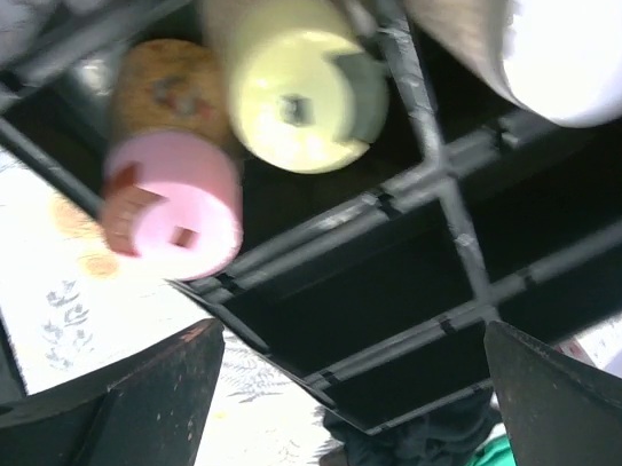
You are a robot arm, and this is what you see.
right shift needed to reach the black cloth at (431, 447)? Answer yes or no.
Yes.
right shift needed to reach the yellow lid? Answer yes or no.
No.
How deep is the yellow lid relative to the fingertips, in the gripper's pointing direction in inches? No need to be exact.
2
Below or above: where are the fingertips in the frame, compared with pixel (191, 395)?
Above.
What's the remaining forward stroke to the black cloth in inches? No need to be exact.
4
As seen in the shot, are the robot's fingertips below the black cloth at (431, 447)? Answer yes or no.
No.
